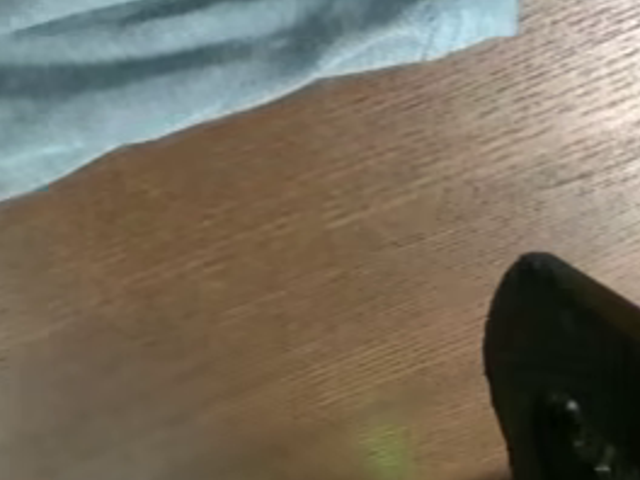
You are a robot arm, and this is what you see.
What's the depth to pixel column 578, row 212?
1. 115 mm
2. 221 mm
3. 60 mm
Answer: 2. 221 mm
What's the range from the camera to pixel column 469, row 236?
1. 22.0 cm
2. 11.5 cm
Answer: 1. 22.0 cm
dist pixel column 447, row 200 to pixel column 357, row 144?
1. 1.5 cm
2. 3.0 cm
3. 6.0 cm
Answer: 2. 3.0 cm
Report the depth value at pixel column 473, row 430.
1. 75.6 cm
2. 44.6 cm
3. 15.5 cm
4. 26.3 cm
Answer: 4. 26.3 cm
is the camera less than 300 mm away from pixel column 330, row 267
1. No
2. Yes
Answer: 2. Yes
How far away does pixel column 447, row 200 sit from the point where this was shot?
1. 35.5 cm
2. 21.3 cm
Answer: 2. 21.3 cm
